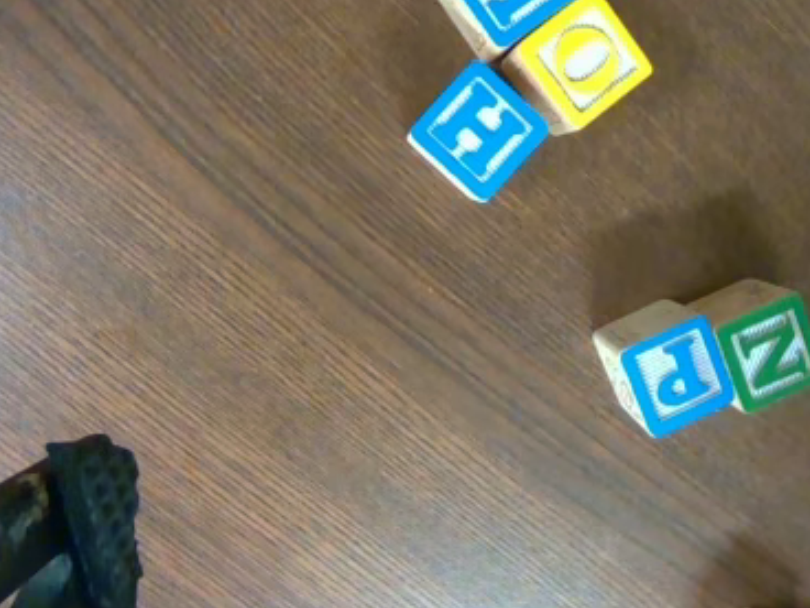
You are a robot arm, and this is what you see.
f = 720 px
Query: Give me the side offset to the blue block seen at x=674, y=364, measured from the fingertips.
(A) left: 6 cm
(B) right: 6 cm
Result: B
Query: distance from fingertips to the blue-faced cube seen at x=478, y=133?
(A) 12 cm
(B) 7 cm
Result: A
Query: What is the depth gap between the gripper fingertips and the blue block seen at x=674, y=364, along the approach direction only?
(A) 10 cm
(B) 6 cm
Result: A
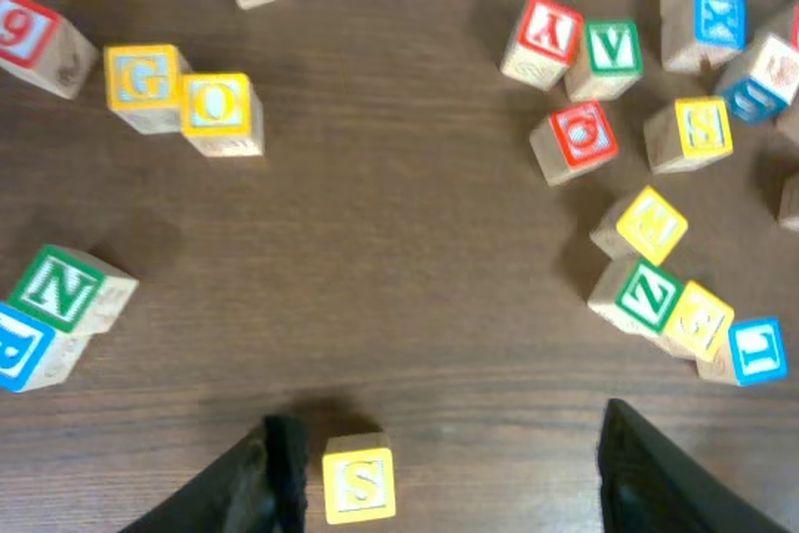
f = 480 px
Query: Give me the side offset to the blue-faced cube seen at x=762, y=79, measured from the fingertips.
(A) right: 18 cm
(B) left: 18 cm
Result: A
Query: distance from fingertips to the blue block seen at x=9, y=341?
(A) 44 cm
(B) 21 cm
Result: B
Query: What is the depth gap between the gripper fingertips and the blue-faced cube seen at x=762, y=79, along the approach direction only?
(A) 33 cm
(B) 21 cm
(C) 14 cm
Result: B
